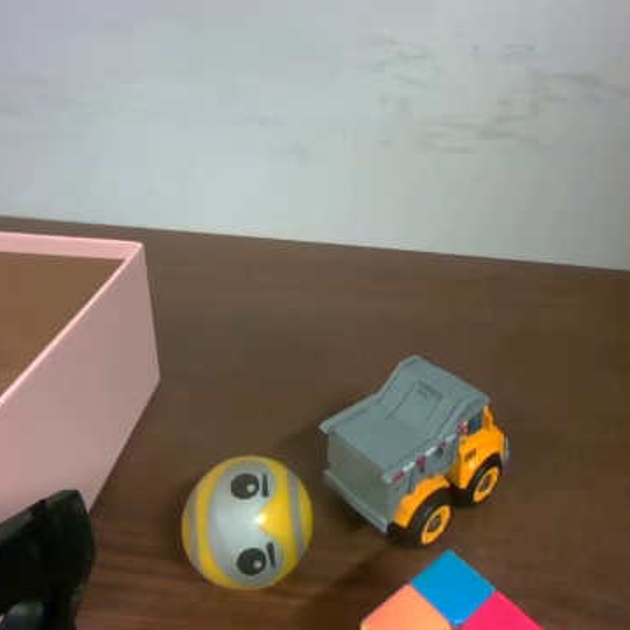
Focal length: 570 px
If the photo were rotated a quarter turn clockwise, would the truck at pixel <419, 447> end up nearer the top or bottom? bottom
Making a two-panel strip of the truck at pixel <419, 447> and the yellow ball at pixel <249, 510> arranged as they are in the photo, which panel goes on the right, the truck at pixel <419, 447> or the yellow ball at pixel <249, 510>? the truck
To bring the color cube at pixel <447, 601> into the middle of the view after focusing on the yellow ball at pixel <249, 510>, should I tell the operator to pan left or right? right
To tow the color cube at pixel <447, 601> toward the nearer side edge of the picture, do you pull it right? yes
